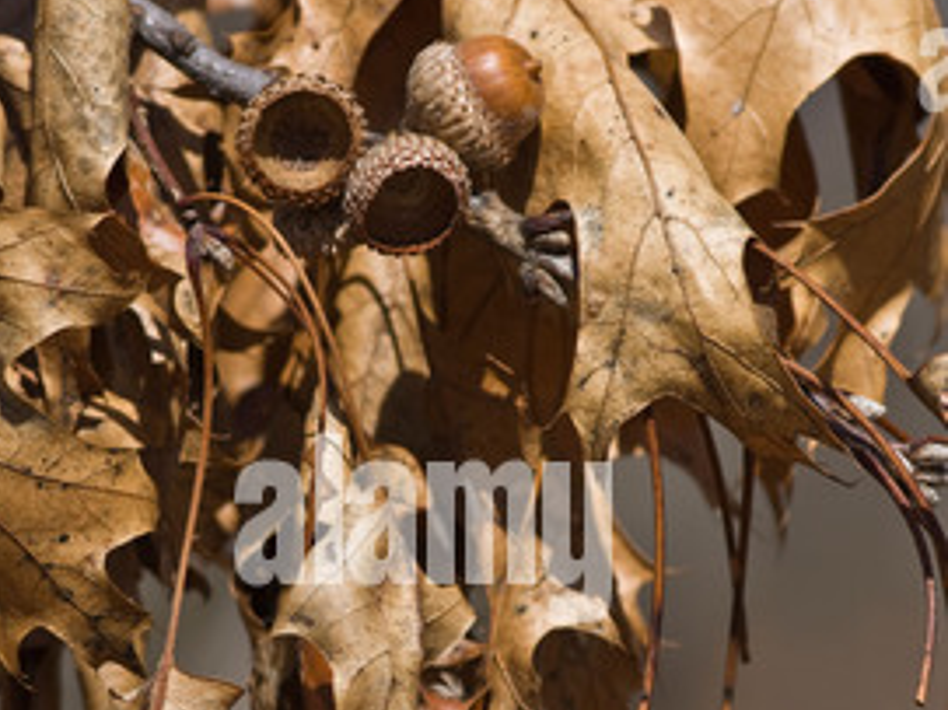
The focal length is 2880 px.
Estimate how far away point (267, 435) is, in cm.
37.8
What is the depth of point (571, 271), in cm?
34.4
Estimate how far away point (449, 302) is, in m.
0.368
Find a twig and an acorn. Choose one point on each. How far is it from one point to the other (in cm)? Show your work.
Twig: pixel (655, 627), depth ~ 35.7 cm
Acorn: pixel (477, 96), depth ~ 34.1 cm
Gap in the image plane ~ 6.7 cm
Depth gap = 35.7 - 34.1 = 1.6 cm
Straight-line distance = sqrt(gap in the image plane**2 + depth gap**2) = sqrt(6.7**2 + 1.6**2) = 6.9 cm
